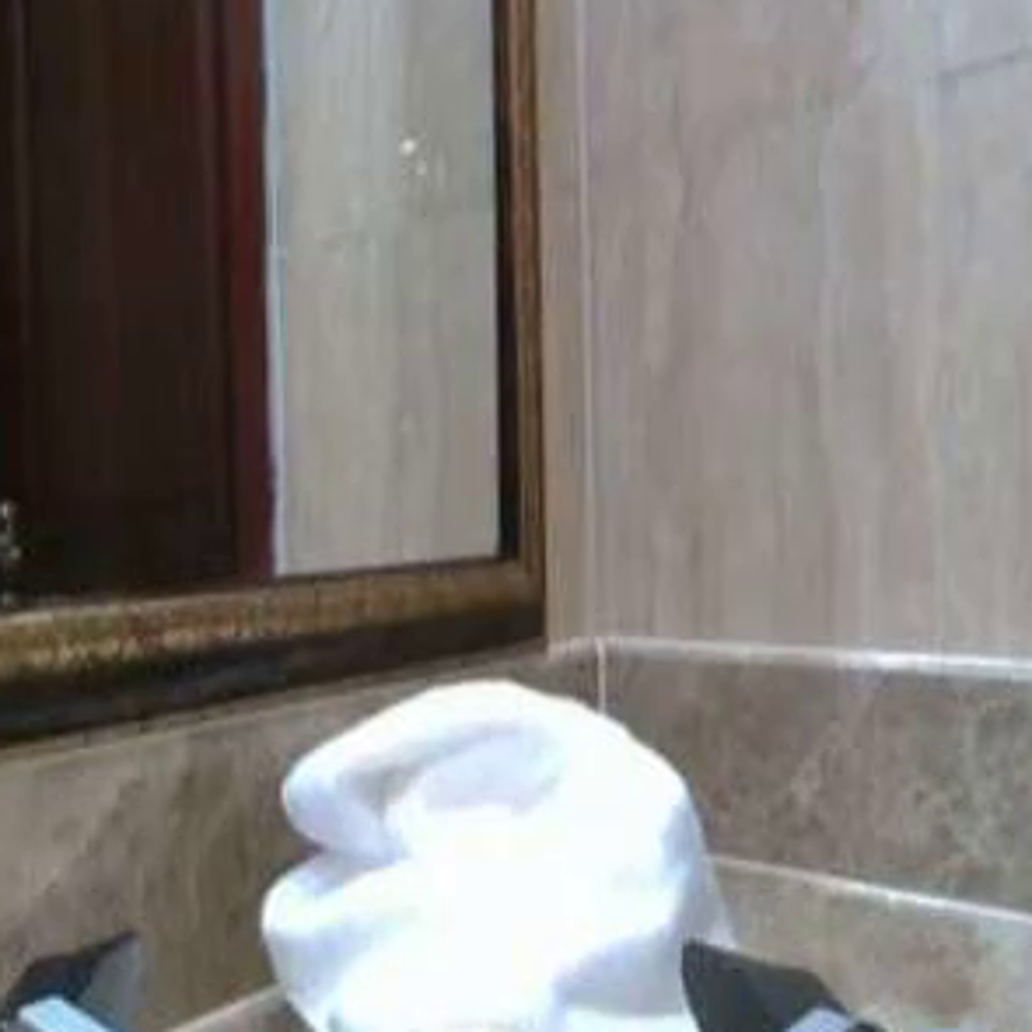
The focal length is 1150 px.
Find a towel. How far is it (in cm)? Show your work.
Location: (502, 897)
Opposite edges: (274, 890), (715, 890)
Span in the image = 715 - 274 = 441 px
True span ~ 21.3 cm
Distance from the camera = focal length * true span / span in the image = 1150 * 21.3 / 441 = 55.5 cm
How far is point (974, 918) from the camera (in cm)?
70.6
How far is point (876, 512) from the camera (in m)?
0.763
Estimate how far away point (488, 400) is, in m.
0.945
